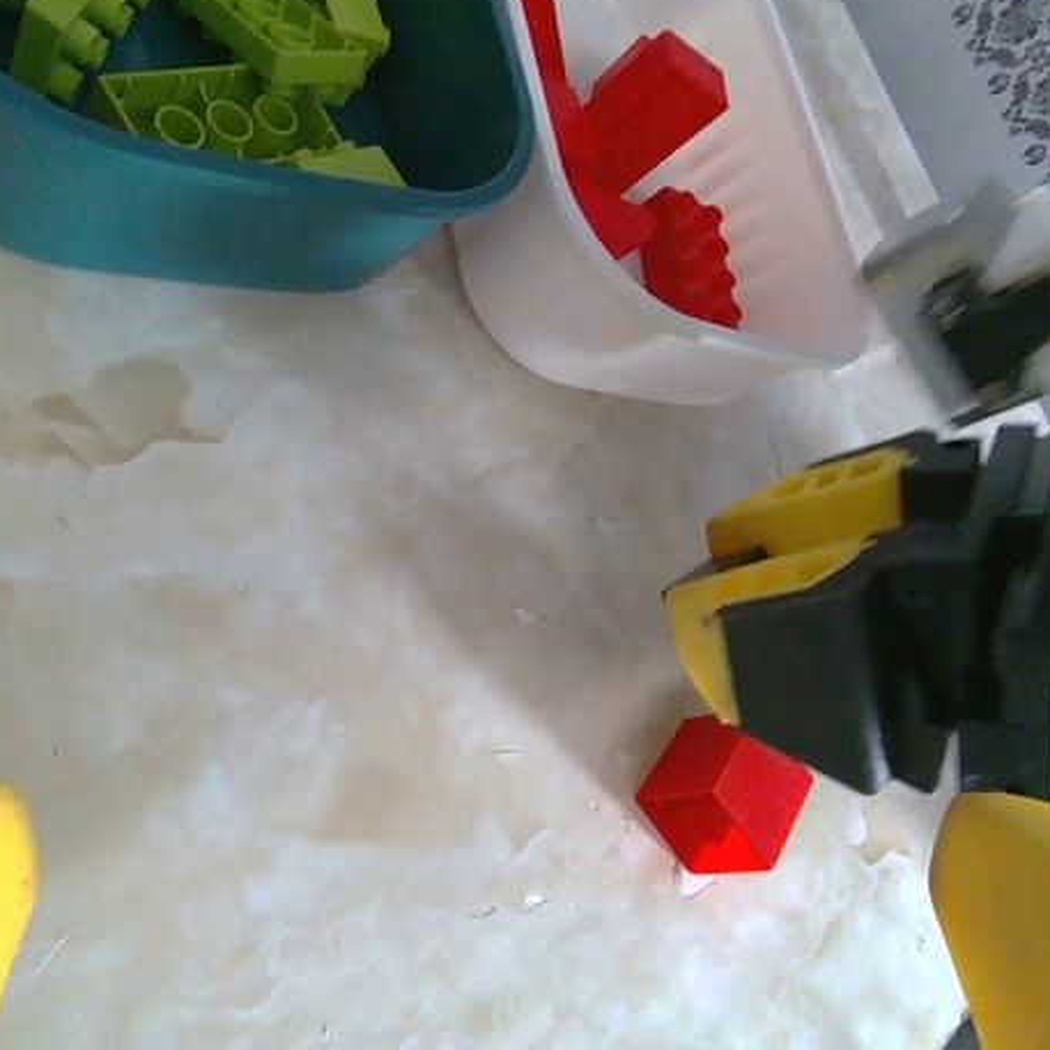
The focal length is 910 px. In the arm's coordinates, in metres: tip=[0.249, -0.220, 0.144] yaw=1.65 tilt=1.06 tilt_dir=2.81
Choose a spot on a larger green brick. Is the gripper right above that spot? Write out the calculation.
Larger green brick: pixel (244, 5)
Where the gripper would land: (113, 896)
Offset right in the image ≈ -0.017 m (measured in the arm's xy plane; from this camera angle, the point appears right of the landing spot)
Offset up in the image ≈ 0.236 m
Image right, in the arm's axes = (cos(yaw), sin(yaw)) = (cos(1.65), sin(1.65)) = (-0.079, 0.997)
Image up, in the arm's axes = (-sin(yaw), cos(yaw)) = (-0.997, -0.079)
Move = offset right * image right + offset up * image up = -0.017 * (-0.079, 0.997) + 0.236 * (-0.997, -0.079) = (-0.234, -0.036) m
Goal = tip + move = (0.249, -0.220) + (-0.234, -0.036) = (0.015, -0.256) m
Distance to move = sqrt((-0.234)^2 + (-0.036)^2) = 0.237 m
Lined up (within 0.02 m)? 0.237 >= 0.02, so no
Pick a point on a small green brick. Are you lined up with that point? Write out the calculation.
Small green brick: pixel (219, 109)
Where the gripper would land: (113, 896)
Offset right in the image ≈ -0.017 m (measured in the arm's xy plane; from this camera angle, the point appears right of the landing spot)
Offset up in the image ≈ 0.197 m
Image right, in the arm's axes = (cos(yaw), sin(yaw)) = (cos(1.65), sin(1.65)) = (-0.079, 0.997)
Image up, in the arm's axes = (-sin(yaw), cos(yaw)) = (-0.997, -0.079)
Move = offset right * image right + offset up * image up = -0.017 * (-0.079, 0.997) + 0.197 * (-0.997, -0.079) = (-0.195, -0.033) m
Goal = tip + move = (0.249, -0.220) + (-0.195, -0.033) = (0.054, -0.253) m
Distance to move = sqrt((-0.195)^2 + (-0.033)^2) = 0.198 m
Lined up (within 0.02 m)? 0.198 >= 0.02, so no
